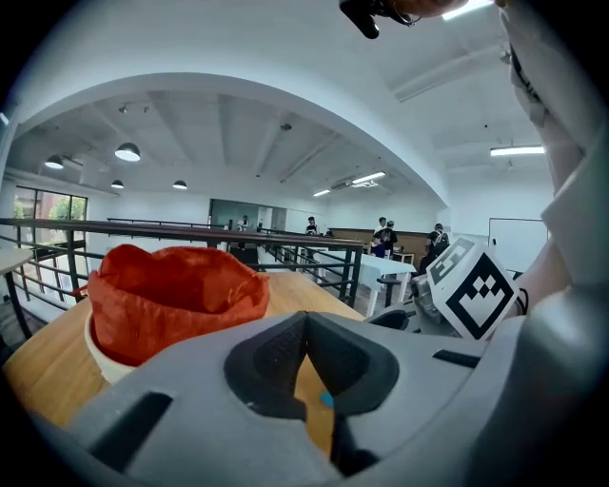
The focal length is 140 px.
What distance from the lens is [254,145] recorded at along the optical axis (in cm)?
402.5

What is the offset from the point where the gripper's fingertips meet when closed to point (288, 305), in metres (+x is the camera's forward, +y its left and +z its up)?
(0.419, 0.070, -0.194)

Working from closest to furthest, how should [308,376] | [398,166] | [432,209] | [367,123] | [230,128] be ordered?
1. [308,376]
2. [367,123]
3. [398,166]
4. [230,128]
5. [432,209]

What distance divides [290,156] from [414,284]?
532.6 cm

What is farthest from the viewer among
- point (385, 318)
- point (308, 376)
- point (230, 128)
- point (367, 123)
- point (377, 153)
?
point (230, 128)

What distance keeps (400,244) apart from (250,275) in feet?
18.190

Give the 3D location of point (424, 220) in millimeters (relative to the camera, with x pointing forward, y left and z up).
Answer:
(3796, -3825, 695)

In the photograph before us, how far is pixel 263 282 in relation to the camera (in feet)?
0.517

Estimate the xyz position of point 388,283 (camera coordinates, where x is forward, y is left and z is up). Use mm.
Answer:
(1079, -699, -351)

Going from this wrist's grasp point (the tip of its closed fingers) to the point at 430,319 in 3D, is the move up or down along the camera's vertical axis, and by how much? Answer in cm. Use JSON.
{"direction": "down", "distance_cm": 2.4}

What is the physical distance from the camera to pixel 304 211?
21.688 ft

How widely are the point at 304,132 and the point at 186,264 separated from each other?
4186mm

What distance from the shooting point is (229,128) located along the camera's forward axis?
3129 mm

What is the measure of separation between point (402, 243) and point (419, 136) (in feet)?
11.505

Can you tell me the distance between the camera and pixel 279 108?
243.0 centimetres

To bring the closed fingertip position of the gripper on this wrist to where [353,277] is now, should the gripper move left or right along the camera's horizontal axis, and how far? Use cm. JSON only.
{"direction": "right", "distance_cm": 51.4}

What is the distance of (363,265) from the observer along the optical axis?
162.8 cm

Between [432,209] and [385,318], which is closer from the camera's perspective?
[385,318]

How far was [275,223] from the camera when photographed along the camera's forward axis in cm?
640.2

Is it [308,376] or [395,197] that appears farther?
[395,197]

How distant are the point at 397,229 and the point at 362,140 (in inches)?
166.31

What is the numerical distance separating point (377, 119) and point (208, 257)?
2183 millimetres

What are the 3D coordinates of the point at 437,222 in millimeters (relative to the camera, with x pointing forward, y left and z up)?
(3453, -4021, 604)

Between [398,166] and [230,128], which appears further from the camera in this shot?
[230,128]

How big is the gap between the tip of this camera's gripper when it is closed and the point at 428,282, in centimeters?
13.5

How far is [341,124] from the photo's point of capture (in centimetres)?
118.6

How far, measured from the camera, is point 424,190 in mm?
2357
